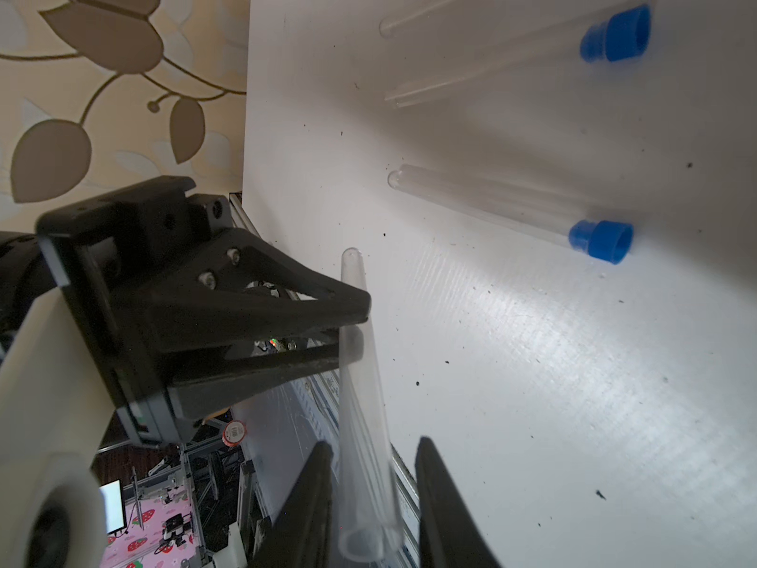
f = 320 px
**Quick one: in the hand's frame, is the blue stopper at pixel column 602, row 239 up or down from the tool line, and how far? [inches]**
1.6 up

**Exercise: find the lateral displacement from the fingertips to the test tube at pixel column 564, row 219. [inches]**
3.7 to the right

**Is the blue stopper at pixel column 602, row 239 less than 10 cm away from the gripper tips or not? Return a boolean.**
False

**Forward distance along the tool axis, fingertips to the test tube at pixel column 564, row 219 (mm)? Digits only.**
88

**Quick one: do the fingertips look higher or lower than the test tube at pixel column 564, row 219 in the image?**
Lower

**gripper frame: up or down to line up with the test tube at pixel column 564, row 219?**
up

